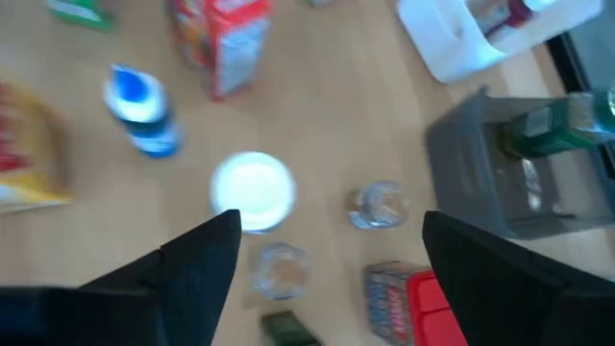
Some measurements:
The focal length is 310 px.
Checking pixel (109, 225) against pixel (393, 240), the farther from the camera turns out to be pixel (393, 240).
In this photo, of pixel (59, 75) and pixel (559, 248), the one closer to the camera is pixel (59, 75).
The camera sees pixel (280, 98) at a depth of 30.9 centimetres.
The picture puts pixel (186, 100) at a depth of 28.3 centimetres.
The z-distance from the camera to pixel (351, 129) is 32.4 centimetres.
